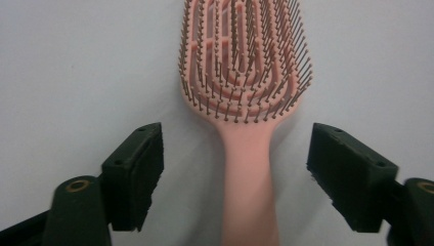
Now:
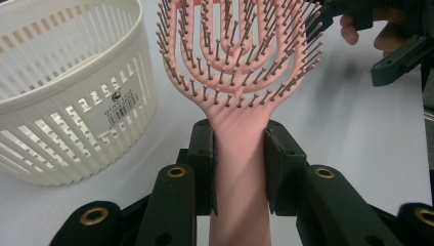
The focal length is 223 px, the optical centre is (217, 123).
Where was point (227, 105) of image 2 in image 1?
moved
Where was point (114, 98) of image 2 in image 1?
out of view
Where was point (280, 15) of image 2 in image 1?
moved
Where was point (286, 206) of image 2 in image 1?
on the gripper
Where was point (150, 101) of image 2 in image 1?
out of view
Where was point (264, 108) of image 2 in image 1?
moved
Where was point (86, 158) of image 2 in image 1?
out of view
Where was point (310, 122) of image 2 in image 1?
out of view
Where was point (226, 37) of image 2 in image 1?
moved
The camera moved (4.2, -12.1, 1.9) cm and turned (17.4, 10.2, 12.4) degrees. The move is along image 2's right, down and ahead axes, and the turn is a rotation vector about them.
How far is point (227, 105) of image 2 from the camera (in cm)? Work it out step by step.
Match in image 1: it moved, so can't triangulate
Estimated depth ≈ 8.9 cm
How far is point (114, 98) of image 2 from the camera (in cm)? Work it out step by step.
Match in image 1: out of view, so can't triangulate
Estimated depth ≈ 15.5 cm
